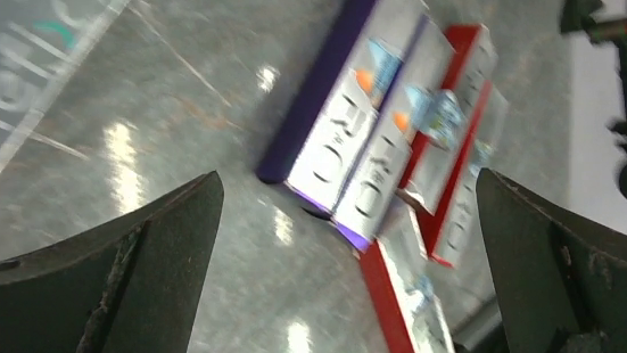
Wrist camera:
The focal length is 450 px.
How far do the fingertips need to slide left or right to match up with the long plain silver toothpaste box at (384,159) in mm? Format: JSON Use signs: + is right.
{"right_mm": 25}
How far should I advance the hand so its fingertips are level with the long plain silver toothpaste box at (384,159) in mm? Format: JSON
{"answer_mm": 120}
